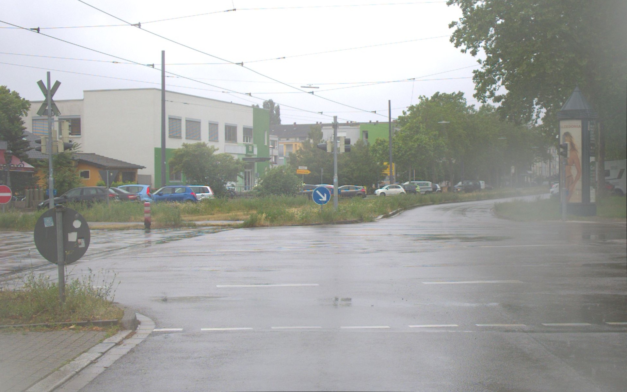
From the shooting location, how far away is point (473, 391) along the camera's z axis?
26.3 feet

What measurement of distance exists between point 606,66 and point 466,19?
278 inches

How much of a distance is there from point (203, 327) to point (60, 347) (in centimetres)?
173

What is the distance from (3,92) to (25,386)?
63.4m

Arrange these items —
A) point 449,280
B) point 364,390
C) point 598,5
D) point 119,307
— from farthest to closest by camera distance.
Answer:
1. point 598,5
2. point 449,280
3. point 119,307
4. point 364,390

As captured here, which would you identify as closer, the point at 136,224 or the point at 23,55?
the point at 23,55

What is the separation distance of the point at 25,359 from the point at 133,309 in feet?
8.24

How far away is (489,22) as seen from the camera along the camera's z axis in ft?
164

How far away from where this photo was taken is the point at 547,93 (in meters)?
57.7

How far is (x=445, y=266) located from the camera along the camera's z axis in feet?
61.0

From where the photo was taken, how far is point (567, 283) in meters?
15.9

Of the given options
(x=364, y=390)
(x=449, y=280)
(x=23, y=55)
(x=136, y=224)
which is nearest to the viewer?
(x=364, y=390)

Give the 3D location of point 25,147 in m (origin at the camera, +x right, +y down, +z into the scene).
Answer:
(-17.70, -2.74, 69.42)

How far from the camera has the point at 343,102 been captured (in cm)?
3601

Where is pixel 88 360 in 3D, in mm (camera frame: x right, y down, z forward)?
(-1827, 1371, 9186)

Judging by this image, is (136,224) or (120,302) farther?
(136,224)

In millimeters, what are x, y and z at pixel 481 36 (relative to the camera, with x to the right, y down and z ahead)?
(7664, -6967, 50509)

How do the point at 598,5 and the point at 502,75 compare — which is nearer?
the point at 598,5

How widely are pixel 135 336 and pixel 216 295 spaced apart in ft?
12.6

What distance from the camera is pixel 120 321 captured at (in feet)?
35.8

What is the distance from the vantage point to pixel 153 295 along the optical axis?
47.7 feet

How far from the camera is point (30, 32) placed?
9.29 meters

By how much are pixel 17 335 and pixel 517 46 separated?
44681 mm
